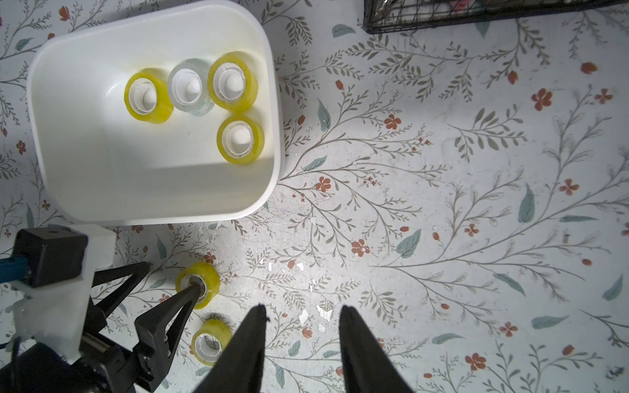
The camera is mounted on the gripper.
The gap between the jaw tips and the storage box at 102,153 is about 31.5 centimetres.
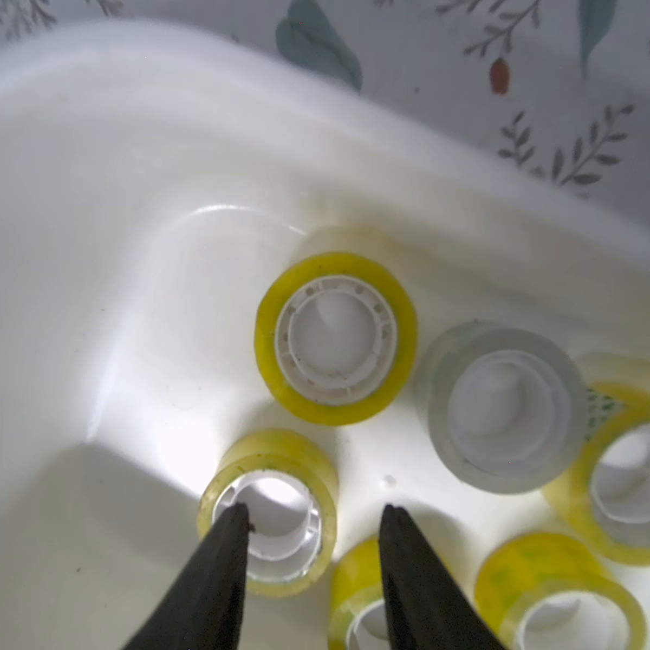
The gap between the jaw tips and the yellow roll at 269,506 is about 4.2 centimetres.
